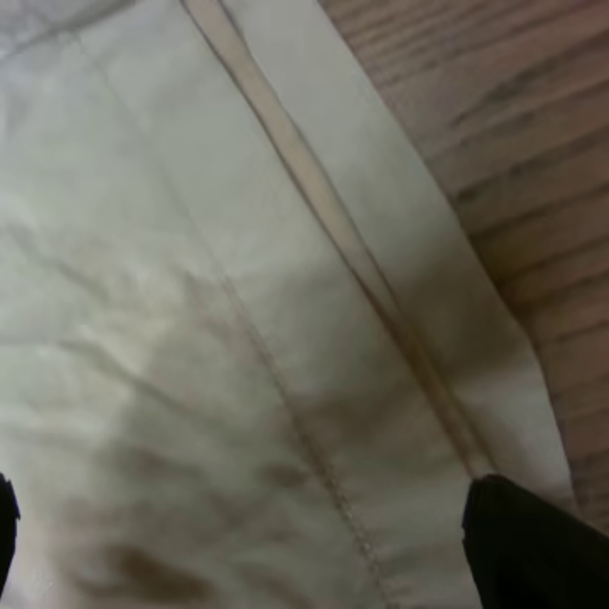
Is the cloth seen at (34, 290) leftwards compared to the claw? yes
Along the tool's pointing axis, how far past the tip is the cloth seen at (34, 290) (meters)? 0.080 m more.
